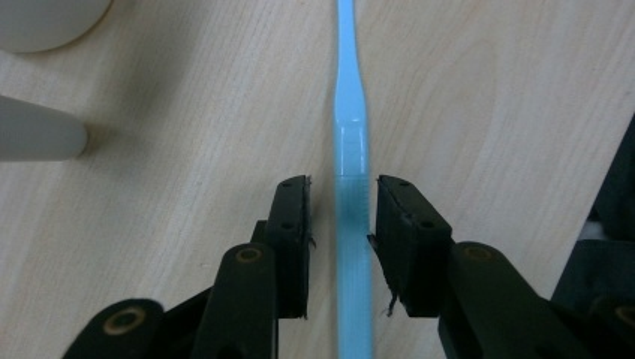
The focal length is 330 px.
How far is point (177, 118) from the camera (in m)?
0.119
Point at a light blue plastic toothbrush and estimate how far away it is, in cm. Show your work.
Pixel: (349, 111)
Edge pixels: (336, 179), (367, 179)
Size in pixels = 367 - 336 = 31 px
Physical size ≈ 1.1 cm
Distance from the camera = focal length * physical size / size in pixels = 330 * 1.1 / 31 = 11.7 cm
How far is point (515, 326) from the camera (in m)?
0.051
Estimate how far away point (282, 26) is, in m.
0.119
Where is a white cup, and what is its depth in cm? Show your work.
Pixel: (42, 133)
Edge pixels: (43, 106), (43, 159)
Size in pixels = 159 - 106 = 53 px
Physical size ≈ 1.6 cm
Distance from the camera = focal length * physical size / size in pixels = 330 * 1.6 / 53 = 10.0 cm
